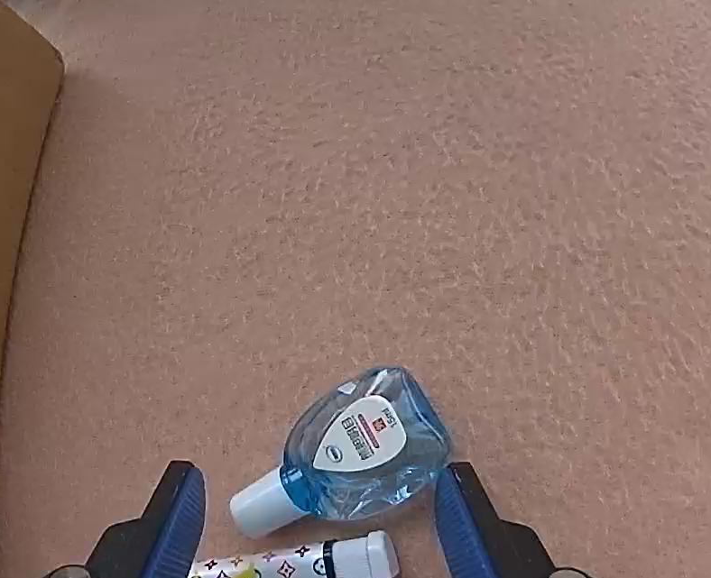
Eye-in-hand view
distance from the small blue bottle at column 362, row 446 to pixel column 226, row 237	7.9 centimeters.
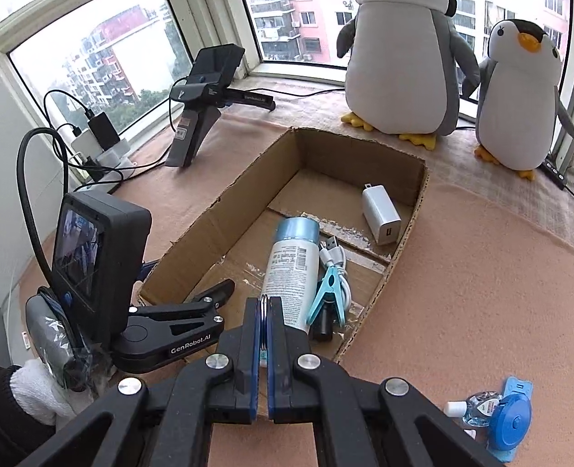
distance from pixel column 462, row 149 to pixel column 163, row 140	52.8 centimeters.
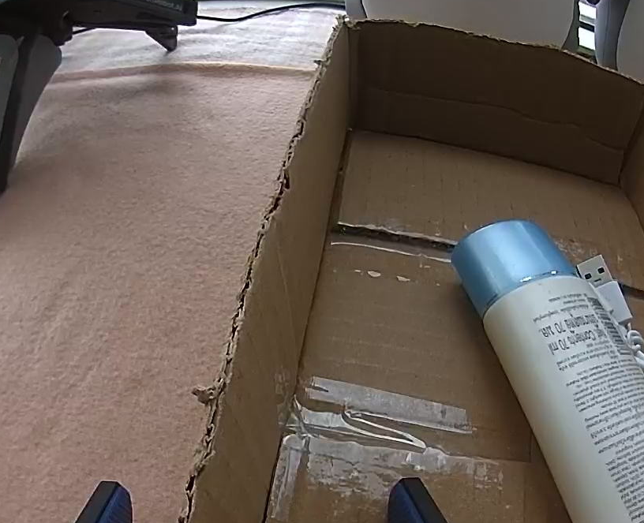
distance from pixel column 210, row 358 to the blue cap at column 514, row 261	10.4 centimeters.
